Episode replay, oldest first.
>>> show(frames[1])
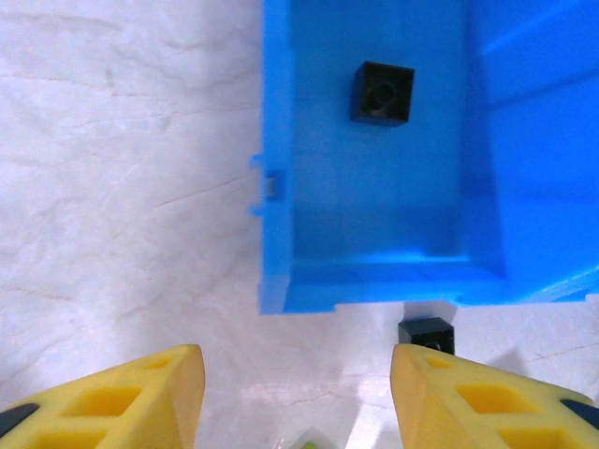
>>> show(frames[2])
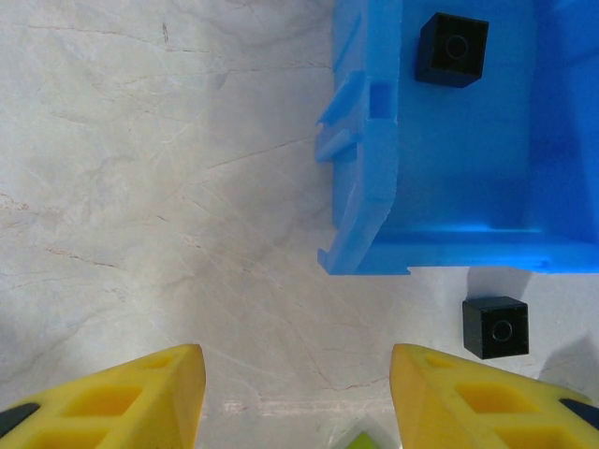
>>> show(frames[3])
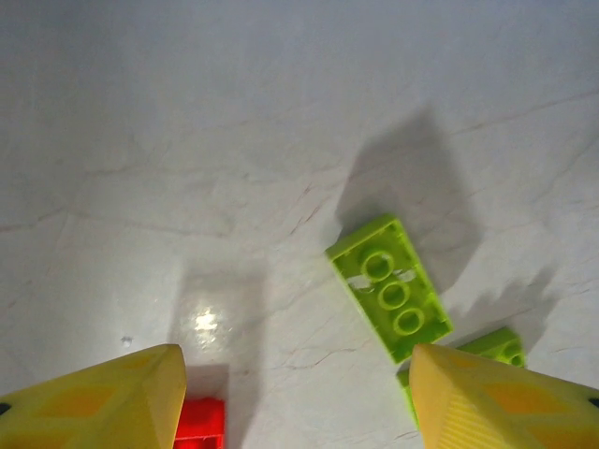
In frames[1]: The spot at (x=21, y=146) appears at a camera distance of 21.9 centimetres.
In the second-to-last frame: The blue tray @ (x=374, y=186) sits 11.6 centimetres from the camera.
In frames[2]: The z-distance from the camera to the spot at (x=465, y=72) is 20.3 centimetres.
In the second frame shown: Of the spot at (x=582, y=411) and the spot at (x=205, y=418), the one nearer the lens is the spot at (x=582, y=411).
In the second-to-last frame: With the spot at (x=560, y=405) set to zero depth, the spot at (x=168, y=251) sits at 15.9 centimetres.
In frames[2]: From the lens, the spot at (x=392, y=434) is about 24.1 centimetres away.
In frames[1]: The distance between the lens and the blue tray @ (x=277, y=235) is 13.1 centimetres.
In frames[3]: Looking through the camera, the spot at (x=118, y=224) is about 14.0 centimetres away.
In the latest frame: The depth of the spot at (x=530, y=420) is 5.8 centimetres.
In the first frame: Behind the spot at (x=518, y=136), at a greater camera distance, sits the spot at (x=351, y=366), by 6.5 centimetres.
